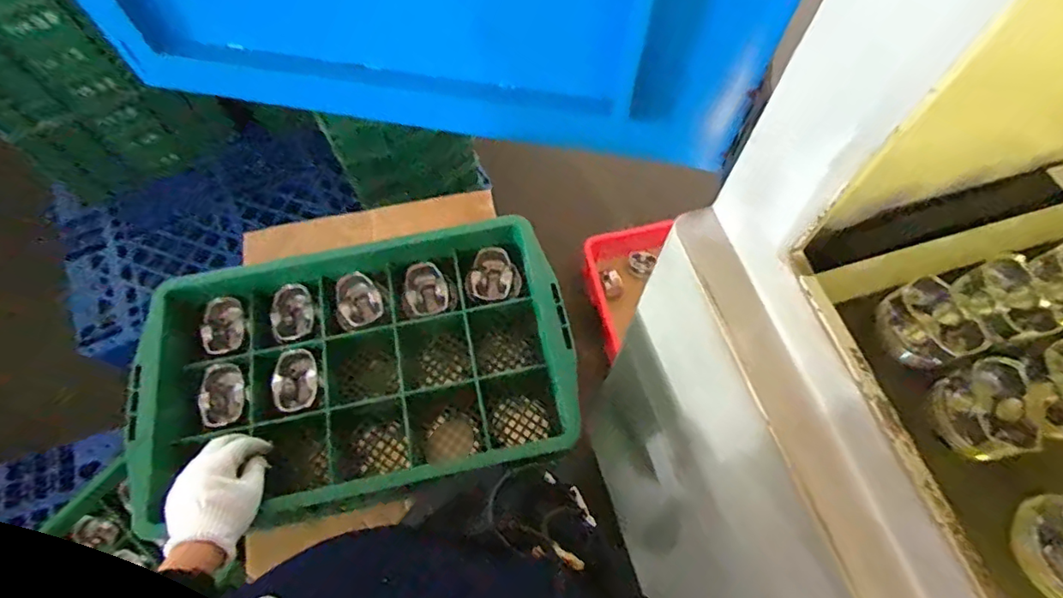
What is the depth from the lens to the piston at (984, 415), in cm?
49.7
